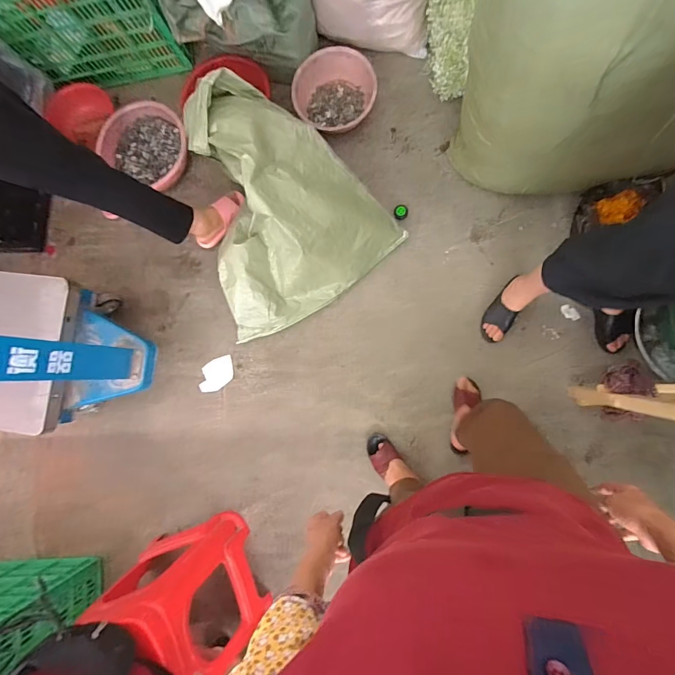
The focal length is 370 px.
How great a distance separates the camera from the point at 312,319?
4.350 feet

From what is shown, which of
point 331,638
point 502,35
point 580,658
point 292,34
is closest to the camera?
point 580,658

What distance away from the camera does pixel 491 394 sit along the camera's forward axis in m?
1.24

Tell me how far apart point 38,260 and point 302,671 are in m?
1.77

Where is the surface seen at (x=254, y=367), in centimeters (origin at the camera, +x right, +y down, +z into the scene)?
(-29.8, 11.0, 135.6)

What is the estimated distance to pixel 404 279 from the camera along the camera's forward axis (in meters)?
1.27

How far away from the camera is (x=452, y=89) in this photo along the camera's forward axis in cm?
124.3

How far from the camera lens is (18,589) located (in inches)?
47.31

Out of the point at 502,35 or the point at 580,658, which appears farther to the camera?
the point at 502,35

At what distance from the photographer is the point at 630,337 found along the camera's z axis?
108.6 centimetres

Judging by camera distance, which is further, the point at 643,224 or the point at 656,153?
the point at 656,153

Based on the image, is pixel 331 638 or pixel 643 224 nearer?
pixel 331 638

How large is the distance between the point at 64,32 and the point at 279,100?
71.4 centimetres

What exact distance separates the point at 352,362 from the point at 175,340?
66.4 centimetres

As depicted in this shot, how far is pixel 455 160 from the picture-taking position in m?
1.27

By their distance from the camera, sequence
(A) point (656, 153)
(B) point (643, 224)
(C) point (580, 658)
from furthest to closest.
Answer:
(A) point (656, 153) > (B) point (643, 224) > (C) point (580, 658)

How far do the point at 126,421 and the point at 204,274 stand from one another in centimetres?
61.4

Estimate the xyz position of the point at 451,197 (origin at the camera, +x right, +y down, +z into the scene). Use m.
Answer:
(0.398, -0.485, 1.282)

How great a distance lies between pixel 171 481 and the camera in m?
1.37

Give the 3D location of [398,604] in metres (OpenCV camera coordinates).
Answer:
(0.035, 0.152, 0.207)

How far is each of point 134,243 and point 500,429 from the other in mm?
1414

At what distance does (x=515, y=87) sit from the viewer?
0.81m

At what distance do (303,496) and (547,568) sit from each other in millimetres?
1164
